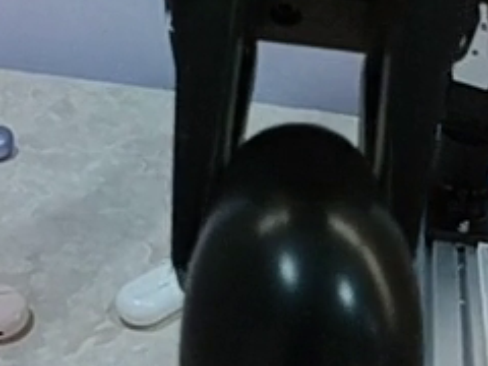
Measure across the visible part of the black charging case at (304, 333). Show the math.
Actual size ≈ 2.4 cm
Edges: (181, 333), (421, 333)
Apparent size = 421 − 181 = 240 px
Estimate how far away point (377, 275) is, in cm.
6.5
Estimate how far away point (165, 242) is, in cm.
58.1
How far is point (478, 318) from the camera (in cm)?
52.0
